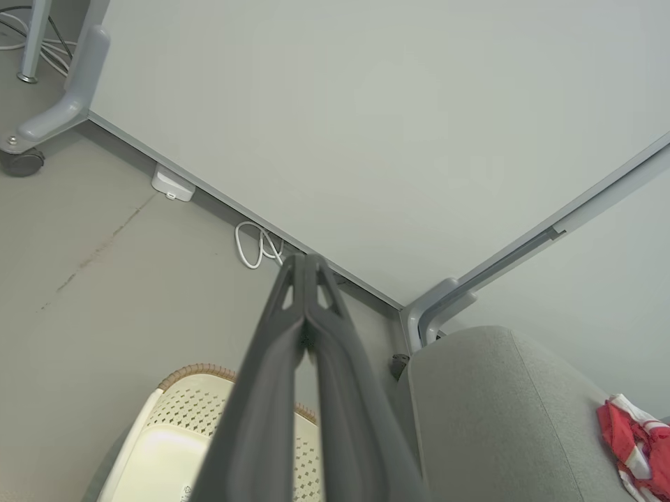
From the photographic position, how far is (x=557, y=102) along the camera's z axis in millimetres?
636

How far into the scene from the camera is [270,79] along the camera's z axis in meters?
0.615

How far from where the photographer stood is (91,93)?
62.4cm

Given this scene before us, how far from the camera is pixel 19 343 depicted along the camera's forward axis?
1.354ft

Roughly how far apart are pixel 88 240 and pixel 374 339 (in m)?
0.701

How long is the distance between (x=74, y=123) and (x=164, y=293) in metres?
0.388

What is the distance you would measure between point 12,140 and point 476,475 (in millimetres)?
897

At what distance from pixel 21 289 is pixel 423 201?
0.742m

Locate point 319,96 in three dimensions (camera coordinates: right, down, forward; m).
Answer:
(-0.028, -0.293, 0.634)

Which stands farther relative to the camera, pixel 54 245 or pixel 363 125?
pixel 363 125

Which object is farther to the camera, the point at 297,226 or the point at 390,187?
the point at 297,226

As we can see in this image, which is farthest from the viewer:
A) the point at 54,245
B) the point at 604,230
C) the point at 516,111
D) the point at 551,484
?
the point at 604,230

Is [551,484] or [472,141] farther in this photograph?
[472,141]

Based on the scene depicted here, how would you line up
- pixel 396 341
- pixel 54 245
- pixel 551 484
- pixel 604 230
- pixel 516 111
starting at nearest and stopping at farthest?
1. pixel 551 484
2. pixel 54 245
3. pixel 516 111
4. pixel 604 230
5. pixel 396 341

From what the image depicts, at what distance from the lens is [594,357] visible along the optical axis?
1103 millimetres

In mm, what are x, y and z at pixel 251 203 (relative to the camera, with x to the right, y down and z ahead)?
(-194, -112, 782)

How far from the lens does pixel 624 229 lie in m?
0.804

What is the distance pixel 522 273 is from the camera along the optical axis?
902 mm

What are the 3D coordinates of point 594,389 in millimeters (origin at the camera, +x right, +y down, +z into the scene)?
(480, 257, 648)

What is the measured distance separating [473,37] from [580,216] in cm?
48.1

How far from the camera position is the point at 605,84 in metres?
0.615

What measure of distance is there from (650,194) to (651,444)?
20.72 inches

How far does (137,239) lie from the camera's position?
0.634m
